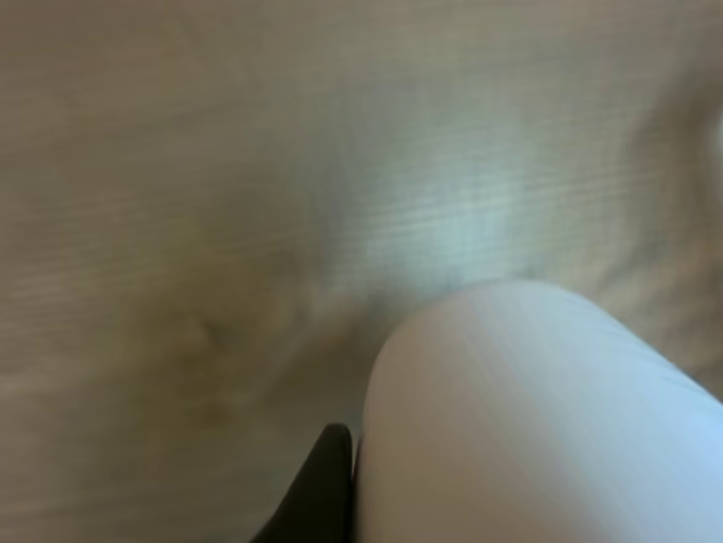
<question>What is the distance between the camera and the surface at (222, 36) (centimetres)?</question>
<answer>I'd say 18.9 centimetres.</answer>
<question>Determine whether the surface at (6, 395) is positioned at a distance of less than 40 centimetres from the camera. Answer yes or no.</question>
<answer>yes</answer>
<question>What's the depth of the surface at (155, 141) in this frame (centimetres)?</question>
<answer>Roughly 18.8 centimetres from the viewpoint.</answer>
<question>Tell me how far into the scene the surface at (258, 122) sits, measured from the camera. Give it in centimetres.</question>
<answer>The camera is 18.8 centimetres from the surface at (258, 122).</answer>
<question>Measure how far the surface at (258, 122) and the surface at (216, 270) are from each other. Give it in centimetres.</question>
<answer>Close to 5.9 centimetres.</answer>
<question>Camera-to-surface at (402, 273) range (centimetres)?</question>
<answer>Depth: 18.8 centimetres.</answer>
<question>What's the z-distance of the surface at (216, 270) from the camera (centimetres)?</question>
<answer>It's roughly 18.7 centimetres from the lens.</answer>
